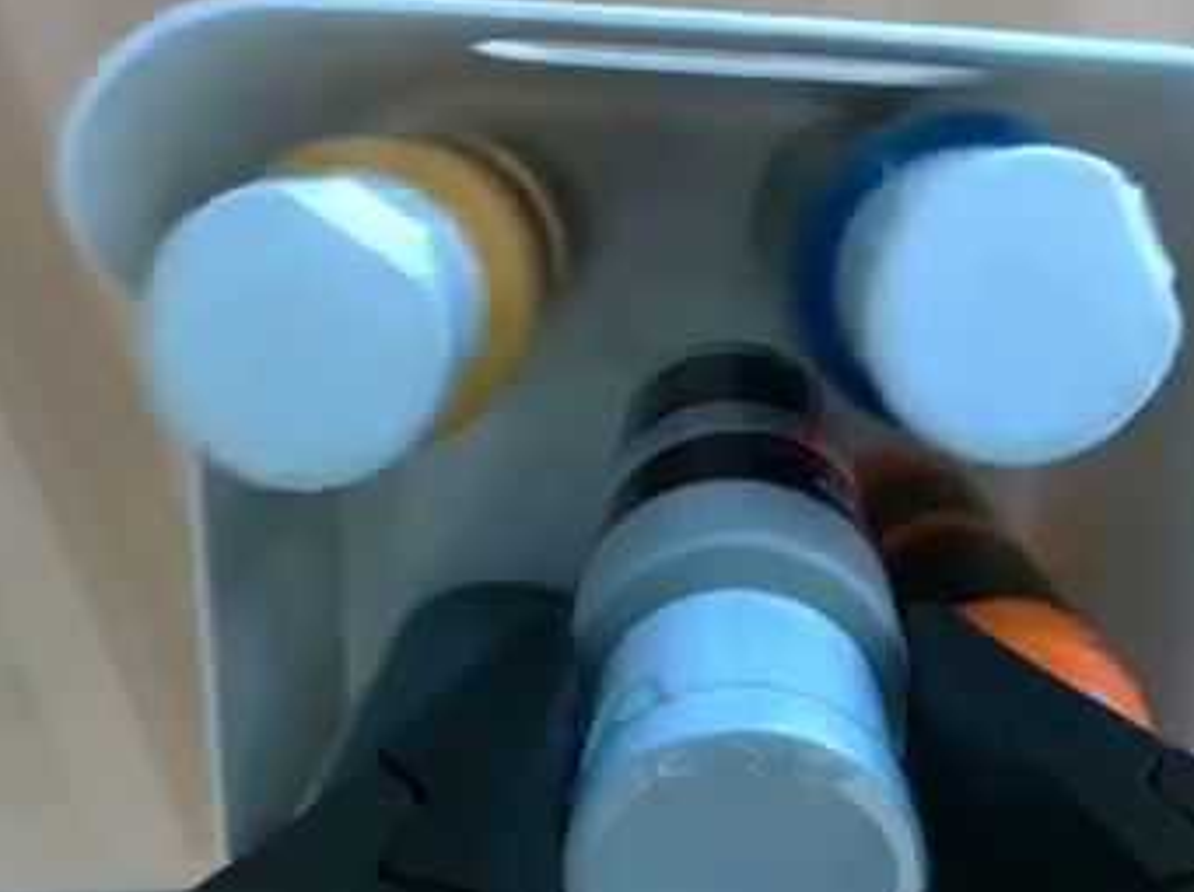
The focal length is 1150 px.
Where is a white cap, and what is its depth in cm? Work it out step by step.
Pixel: (313, 292)
Opposite edges: (313, 176), (313, 487)
Size in the image = 487 - 176 = 311 px
True size ~ 2.7 cm
Depth = focal length * true size / size in the image = 1150 * 2.7 / 311 = 10.0 cm
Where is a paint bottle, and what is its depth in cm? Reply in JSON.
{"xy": [957, 564], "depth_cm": 16.5}
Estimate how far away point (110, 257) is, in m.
0.120
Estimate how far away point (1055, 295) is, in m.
0.096
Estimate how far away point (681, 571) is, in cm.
10.0
